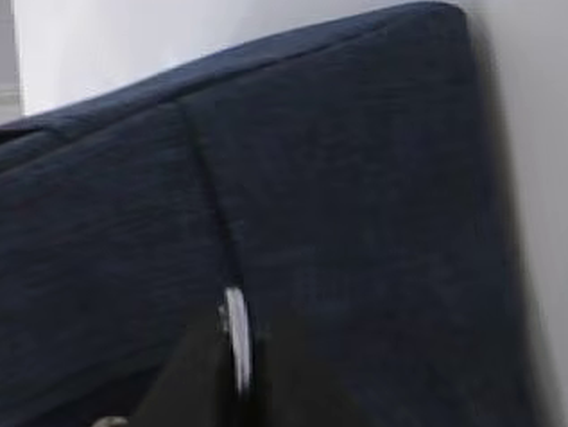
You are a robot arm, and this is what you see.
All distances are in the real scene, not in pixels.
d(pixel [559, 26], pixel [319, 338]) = 83 millimetres
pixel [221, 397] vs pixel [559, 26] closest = pixel [221, 397]
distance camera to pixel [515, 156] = 203 millimetres
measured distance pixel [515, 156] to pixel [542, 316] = 37 millimetres
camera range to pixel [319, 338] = 194 millimetres
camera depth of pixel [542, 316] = 205 millimetres
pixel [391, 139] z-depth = 201 millimetres
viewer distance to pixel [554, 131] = 190 millimetres
